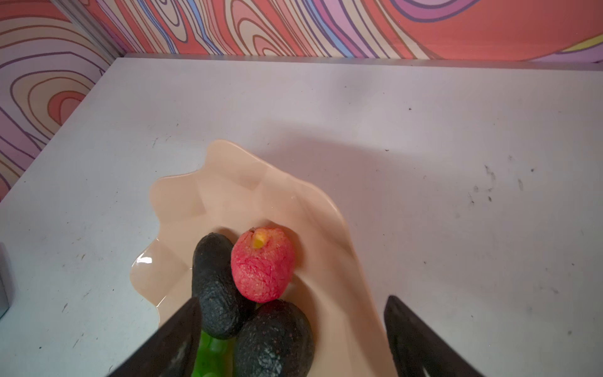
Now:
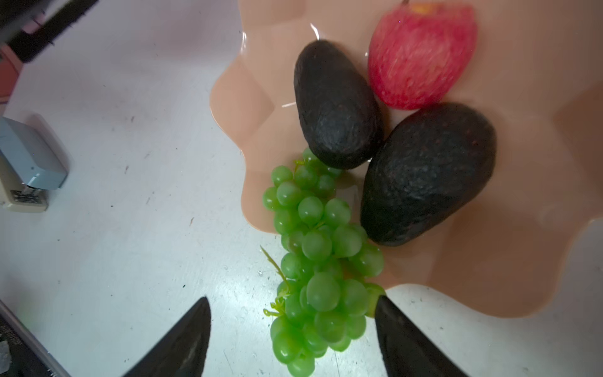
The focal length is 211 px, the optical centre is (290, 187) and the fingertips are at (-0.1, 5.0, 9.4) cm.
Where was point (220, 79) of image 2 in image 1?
[139, 259]
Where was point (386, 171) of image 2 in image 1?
[236, 358]
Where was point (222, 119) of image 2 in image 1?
[140, 287]
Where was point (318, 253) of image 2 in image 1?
out of view
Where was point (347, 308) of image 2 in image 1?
out of view
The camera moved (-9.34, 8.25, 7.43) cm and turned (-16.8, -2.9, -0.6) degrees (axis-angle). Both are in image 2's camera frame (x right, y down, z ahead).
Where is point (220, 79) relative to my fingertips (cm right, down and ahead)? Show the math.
Match in image 1: (139, 259)
Lens distortion: small, but non-square pixels can throw off triangulation
Estimated depth ≈ 17.3 cm
Right of the camera ≈ -5.7 cm
Down from the camera ≈ -8.3 cm
From the fingertips = (right, down, depth) - fingertips = (-5.7, -8.3, 17.3) - (-0.1, 5.0, 9.4) = (-5.6, -13.3, 7.9) cm
Between the fingers? no
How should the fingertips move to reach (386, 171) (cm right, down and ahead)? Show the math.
Match in image 1: (236, 358)
Lens distortion: small
Without the rotation = (236, 358) rotated by (16.8, 2.9, 0.6) degrees = (254, 272)
Parallax in x = 254 - 386 = -132 px
Pixels from centre = 254 - 290 = -36 px
Depth = (focal length · move right - pixels from centre · move ahead) / parallax = (211 · (-9.34) - (-36) · 7.43) / (-132) = (-1970.74 - (-267.48)) / (-132) = -1703.26 / (-132) = 12.9 cm
Right of the camera = (x - centre x) · depth / focal length = (386 - 290) · 12.9 / 211 = 5.9 cm
Down from the camera = (y - centre y) · depth / focal length = (171 - 187) · 12.9 / 211 = -1.0 cm
From the fingertips = (right, down, depth) - fingertips = (5.9, -1.0, 12.9) - (-0.1, 5.0, 9.4) = (6.0, -6.0, 3.5) cm
Between the fingers? no
